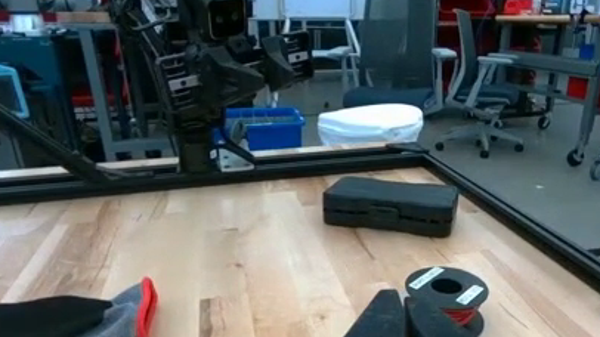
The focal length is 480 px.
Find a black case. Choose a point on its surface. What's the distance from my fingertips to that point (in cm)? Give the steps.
Where the fingertips would meet: pixel (405, 313), depth ≈ 10.9 cm
Black case: pixel (410, 207), depth ≈ 55.6 cm
Ahead = object depth - fingertip depth = 55.6 - 10.9 = 44.7 cm
Right of the fingertips ≈ 4.8 cm
Down from the fingertips ≈ -4.7 cm
Distance = sqrt(ahead^2 + right^2 + down^2) = sqrt(44.7^2 + 4.8^2 + (-4.7)^2) = 45.2 cm
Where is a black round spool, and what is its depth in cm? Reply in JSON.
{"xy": [452, 288], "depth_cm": 39.8}
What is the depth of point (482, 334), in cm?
39.1
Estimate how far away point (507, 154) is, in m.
3.657
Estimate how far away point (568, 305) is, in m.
0.429
